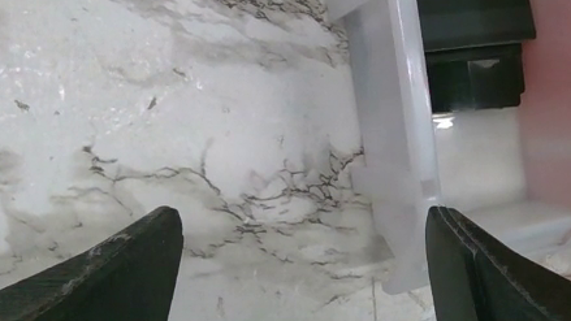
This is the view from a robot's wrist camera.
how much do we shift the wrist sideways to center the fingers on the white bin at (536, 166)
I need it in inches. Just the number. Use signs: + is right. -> 4.9
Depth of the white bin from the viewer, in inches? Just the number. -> 12.6
